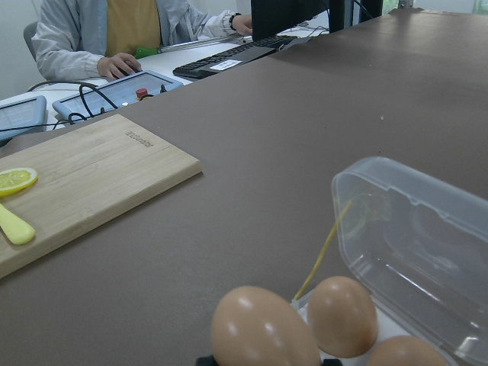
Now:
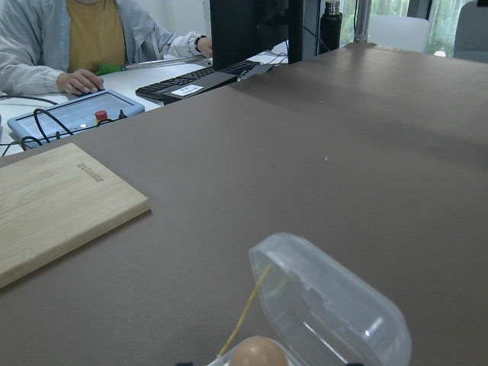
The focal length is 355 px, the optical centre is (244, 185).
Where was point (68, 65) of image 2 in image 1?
[105, 49]
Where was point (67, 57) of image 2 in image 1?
[104, 41]
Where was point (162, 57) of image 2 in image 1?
[196, 38]
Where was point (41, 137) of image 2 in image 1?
[86, 114]
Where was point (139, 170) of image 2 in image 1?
[187, 136]
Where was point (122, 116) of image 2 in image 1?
[163, 90]
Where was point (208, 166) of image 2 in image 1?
[256, 130]
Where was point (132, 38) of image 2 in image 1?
[167, 20]
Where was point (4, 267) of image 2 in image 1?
[63, 224]
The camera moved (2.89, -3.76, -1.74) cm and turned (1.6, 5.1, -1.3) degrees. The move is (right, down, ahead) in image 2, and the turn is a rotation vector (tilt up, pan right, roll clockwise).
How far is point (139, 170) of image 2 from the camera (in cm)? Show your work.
Match in image 1: (187, 136)
Lens distortion: small
Without the rotation = (187, 136) rotated by (-1.6, -5.1, 1.3) degrees = (155, 144)
Disparity in y = 144 - 170 = -26 px
Pixels from centre = 144 - 185 = -41 px
Depth = (focal length × move down - pixels from centre × move ahead) / disparity = (355 × (-3.76) - (-41) × (-1.74)) / (-26) = (-1334.8 - 71.34) / (-26) = -1406.14 / (-26) = 54.1 cm
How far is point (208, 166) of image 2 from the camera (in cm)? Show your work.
Match in image 1: (256, 130)
Lens distortion: small
Without the rotation = (256, 130) rotated by (-1.6, -5.1, 1.3) degrees = (226, 140)
Disparity in y = 140 - 166 = -26 px
Pixels from centre = 140 - 185 = -45 px
Depth = (focal length × move down - pixels from centre × move ahead) / disparity = (355 × (-3.76) - (-45) × (-1.74)) / (-26) = (-1334.8 - 78.3) / (-26) = -1413.1 / (-26) = 54.3 cm
